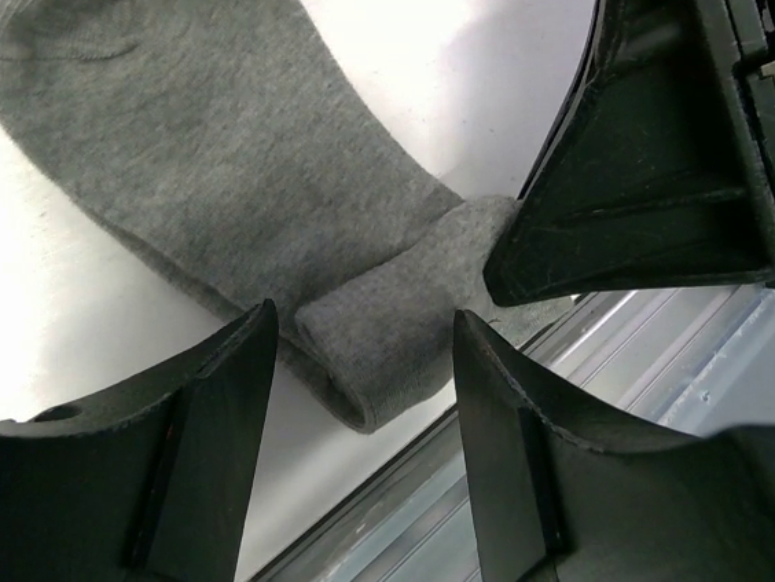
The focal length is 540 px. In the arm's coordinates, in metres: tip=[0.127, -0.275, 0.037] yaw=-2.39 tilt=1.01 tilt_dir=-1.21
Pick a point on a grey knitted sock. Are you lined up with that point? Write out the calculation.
Grey knitted sock: pixel (144, 55)
Where the gripper would land if lowered vertically: (349, 316)
Offset right in the picture ~ -0.054 m
Offset up in the picture ~ 0.071 m
Picture right, in the arm's axes = (cos(yaw), sin(yaw)) = (cos(-2.39), sin(-2.39)) = (-0.731, -0.683)
Picture up, in the arm's axes = (-sin(yaw), cos(yaw)) = (0.683, -0.731)
Move = offset right * picture right + offset up * picture up = -0.054 * (-0.731, -0.683) + 0.071 * (0.683, -0.731) = (0.088, -0.015) m
Target = tip + move = (0.127, -0.275) + (0.088, -0.015) = (0.215, -0.290) m
Length of the move = sqrt(0.088**2 + (-0.015)**2) = 0.089 m
Lined up (within 0.02 m)? 0.089 >= 0.02, so no
